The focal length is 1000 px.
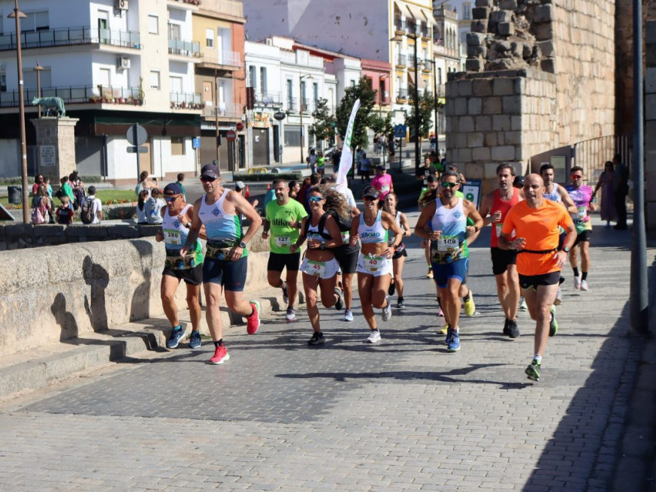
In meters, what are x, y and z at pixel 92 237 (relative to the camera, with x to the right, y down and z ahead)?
(-4.73, -0.17, 20.07)

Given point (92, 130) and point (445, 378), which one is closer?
point (445, 378)

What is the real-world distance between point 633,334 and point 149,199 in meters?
12.7

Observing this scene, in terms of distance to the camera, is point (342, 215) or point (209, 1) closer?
point (342, 215)

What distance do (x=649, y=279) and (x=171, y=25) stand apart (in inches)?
1860

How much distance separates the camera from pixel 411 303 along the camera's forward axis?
12874mm

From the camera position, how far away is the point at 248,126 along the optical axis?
209 ft

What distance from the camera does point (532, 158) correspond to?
2439 cm

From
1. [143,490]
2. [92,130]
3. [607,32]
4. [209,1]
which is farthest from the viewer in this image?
[209,1]

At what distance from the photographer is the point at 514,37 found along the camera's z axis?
81.1 ft

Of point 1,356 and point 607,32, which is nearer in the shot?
point 1,356

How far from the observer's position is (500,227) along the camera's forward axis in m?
10.6

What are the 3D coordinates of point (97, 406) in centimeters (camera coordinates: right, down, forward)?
(-178, 124, 775)

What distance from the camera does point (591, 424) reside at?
6.87m

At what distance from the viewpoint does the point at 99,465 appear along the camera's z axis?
6.12m

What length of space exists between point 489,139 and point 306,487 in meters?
19.2

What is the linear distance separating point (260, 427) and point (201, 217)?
309cm

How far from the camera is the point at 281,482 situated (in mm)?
5692

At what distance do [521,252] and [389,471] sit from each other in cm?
313

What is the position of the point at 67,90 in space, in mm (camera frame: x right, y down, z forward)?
(-13006, -7759, 49968)

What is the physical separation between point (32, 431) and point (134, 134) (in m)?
19.0

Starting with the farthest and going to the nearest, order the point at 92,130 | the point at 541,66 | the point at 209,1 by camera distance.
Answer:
the point at 209,1, the point at 92,130, the point at 541,66

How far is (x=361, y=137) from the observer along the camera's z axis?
175ft
